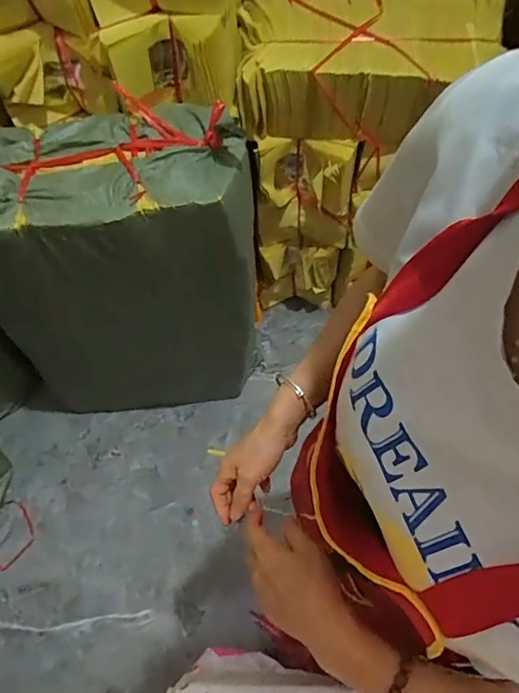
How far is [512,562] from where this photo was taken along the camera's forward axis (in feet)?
0.760

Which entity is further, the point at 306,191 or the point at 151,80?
the point at 306,191

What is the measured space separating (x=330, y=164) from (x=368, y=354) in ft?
2.962

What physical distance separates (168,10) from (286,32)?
23.9 cm

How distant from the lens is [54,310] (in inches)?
42.32

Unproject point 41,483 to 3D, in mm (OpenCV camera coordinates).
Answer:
(-626, 393, 1466)

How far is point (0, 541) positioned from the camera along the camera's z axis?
140.6 centimetres

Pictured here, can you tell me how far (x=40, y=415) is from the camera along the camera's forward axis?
157.2cm

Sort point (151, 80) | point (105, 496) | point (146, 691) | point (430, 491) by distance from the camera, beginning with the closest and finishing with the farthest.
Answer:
1. point (430, 491)
2. point (151, 80)
3. point (146, 691)
4. point (105, 496)

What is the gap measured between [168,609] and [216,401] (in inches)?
22.73

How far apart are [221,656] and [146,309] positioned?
0.789 m

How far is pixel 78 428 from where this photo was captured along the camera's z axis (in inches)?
60.75

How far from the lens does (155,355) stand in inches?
52.46

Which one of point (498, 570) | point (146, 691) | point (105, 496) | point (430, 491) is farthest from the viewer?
point (105, 496)

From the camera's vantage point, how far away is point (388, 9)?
102.5cm

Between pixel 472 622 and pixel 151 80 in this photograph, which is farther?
pixel 151 80

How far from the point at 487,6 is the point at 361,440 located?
3.622 feet

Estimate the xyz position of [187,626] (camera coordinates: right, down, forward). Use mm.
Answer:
(-179, 698, 1273)

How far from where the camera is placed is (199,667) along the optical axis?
1.748ft

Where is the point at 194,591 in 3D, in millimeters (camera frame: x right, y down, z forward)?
(-167, 627, 1309)

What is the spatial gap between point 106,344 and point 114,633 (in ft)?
2.381

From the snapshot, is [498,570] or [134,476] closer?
[498,570]

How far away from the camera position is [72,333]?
1.164 m
